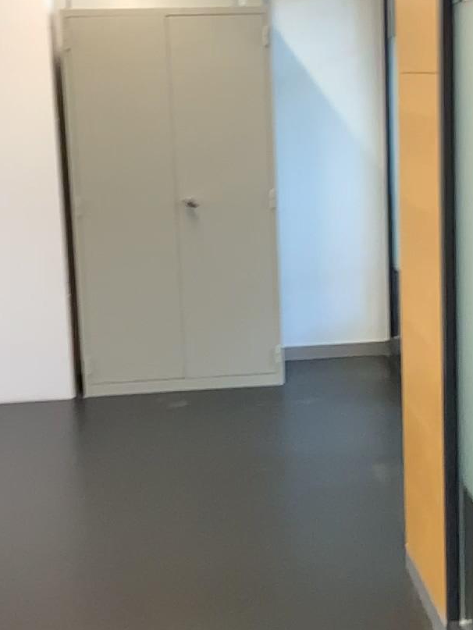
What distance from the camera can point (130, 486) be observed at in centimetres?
493

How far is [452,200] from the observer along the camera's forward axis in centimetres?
315

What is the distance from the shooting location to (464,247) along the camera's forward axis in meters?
3.01

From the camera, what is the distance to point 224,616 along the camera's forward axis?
3.74 metres

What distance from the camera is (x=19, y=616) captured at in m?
3.80

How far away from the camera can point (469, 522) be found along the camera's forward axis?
3.14 meters

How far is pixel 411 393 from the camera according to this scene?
363 centimetres
